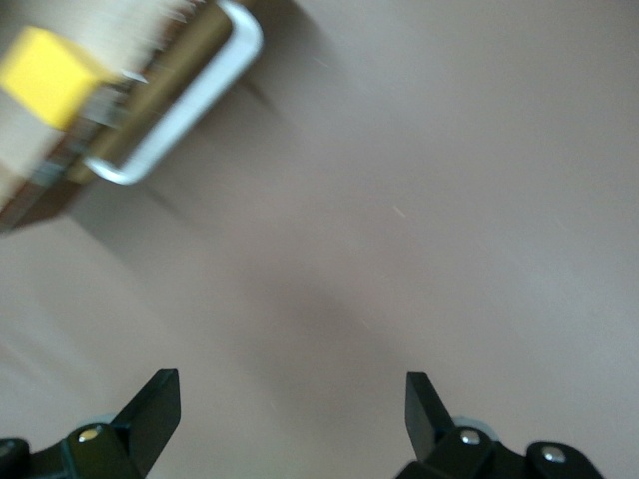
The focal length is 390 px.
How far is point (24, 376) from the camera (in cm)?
52.0
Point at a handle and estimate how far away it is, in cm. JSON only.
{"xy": [243, 45], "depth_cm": 28.5}
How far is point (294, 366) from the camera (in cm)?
50.6
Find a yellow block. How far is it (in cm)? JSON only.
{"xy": [47, 72], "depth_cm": 27.3}
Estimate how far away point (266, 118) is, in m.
0.44
